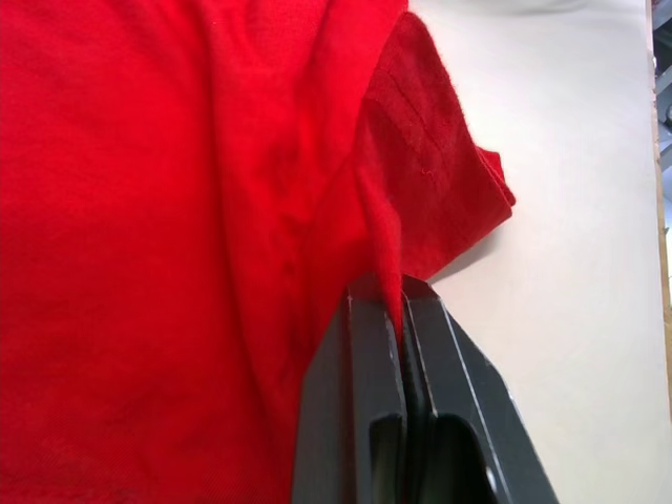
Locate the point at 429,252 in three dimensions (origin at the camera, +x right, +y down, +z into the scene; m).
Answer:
(0.027, 0.001, 0.119)

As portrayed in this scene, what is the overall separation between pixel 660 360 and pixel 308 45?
170mm

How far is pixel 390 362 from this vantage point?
6.1 cm

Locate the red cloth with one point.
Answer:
[158,211]

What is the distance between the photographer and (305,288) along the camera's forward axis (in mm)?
104

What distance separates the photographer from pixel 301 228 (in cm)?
11.8

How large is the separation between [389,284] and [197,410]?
0.176 feet

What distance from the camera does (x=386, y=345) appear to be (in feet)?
0.209

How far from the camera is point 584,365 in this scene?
125 millimetres

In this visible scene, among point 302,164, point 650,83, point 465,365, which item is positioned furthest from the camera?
point 650,83

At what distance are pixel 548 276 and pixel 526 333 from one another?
2.6 cm

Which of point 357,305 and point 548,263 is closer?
point 357,305

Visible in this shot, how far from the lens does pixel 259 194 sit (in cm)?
12.1

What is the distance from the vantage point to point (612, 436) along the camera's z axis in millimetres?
114

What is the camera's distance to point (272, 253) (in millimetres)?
109

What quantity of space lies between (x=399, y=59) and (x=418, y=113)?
0.47 inches

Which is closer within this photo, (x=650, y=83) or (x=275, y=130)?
(x=275, y=130)

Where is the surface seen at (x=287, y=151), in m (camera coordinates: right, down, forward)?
(-0.016, -0.032, 0.135)
